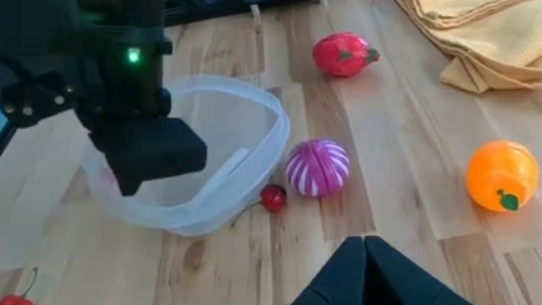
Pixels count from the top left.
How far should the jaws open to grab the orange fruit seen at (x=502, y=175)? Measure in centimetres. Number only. 5.3
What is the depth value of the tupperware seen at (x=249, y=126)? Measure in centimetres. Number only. 32.2
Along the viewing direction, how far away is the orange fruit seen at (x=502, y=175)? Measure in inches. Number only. 12.1
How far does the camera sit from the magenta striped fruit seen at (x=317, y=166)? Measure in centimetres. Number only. 34.9
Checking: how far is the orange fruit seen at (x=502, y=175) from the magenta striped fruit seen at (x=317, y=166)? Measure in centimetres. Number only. 14.7
